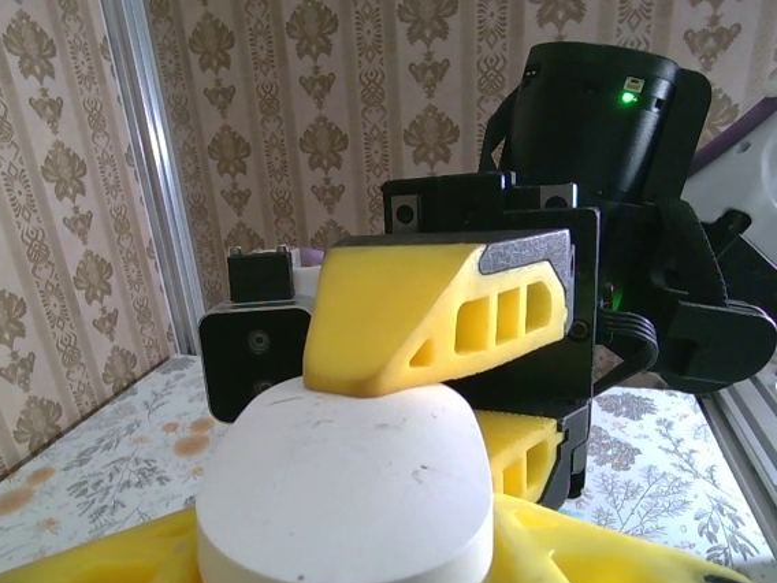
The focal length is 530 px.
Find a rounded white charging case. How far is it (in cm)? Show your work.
Pixel: (346, 479)
Edge pixels: (197, 517), (493, 517)
Span in the image = 493 - 197 = 296 px
True span ~ 3.6 cm
Depth = focal length * true span / span in the image = 530 * 3.6 / 296 = 6.4 cm
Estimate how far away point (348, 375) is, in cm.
9.0
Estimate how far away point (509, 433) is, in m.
0.126
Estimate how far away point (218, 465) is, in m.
0.074
